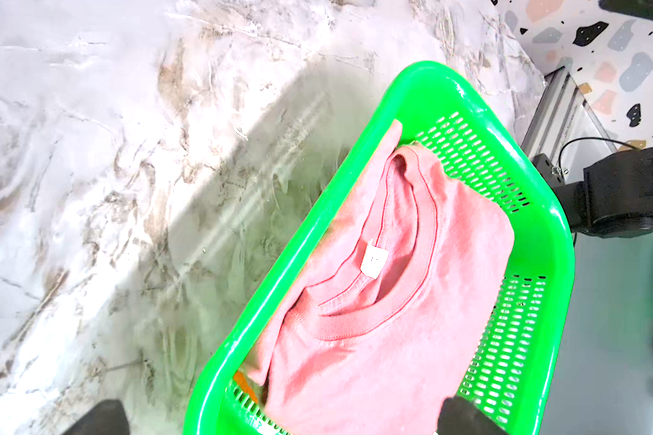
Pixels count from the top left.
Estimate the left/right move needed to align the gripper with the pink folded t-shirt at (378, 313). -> right: 7.6 cm
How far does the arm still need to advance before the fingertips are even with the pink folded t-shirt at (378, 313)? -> approximately 14.4 cm
